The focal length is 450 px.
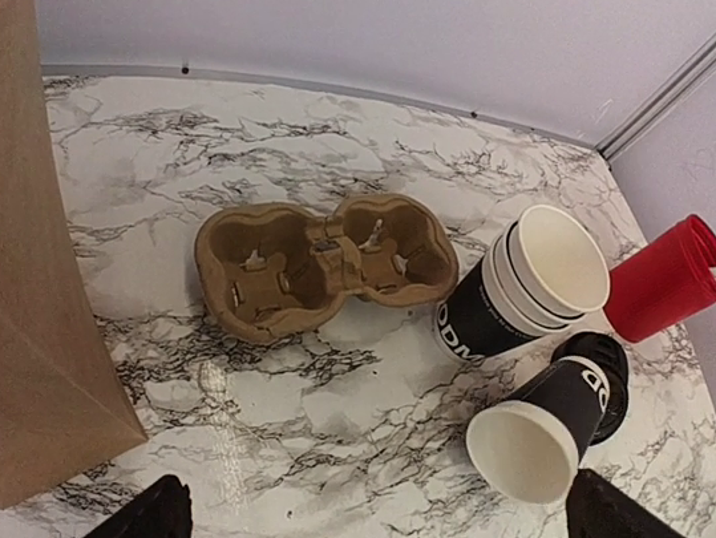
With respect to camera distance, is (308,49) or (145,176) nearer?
(145,176)

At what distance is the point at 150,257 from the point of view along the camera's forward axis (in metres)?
0.327

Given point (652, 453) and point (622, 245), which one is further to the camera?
point (622, 245)

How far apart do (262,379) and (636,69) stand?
0.725m

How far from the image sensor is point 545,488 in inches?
10.61

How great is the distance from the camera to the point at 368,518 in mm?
293

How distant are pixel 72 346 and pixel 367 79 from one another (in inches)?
20.00

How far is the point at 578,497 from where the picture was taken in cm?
8.4

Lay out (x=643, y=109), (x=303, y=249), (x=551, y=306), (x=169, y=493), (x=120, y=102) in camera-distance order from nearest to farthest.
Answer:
(x=169, y=493) < (x=551, y=306) < (x=303, y=249) < (x=120, y=102) < (x=643, y=109)

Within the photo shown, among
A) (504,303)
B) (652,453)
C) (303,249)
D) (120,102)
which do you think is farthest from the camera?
(652,453)

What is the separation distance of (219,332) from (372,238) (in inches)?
6.40

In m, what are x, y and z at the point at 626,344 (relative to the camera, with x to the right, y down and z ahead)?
(0.344, 0.097, 0.500)

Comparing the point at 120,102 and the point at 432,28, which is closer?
the point at 120,102

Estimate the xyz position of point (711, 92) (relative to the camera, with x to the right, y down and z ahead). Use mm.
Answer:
(613, -310, 571)

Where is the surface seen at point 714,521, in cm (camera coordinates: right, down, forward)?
(49.1, 35.2, 41.6)

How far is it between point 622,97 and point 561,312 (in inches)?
23.40

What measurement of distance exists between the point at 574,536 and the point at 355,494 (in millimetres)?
243

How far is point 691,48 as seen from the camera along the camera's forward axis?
553 millimetres

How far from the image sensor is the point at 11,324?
69 millimetres

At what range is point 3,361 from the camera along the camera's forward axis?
0.252 feet

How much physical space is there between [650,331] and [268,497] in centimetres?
48.2

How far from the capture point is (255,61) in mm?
485

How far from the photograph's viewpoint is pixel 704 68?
0.563 metres
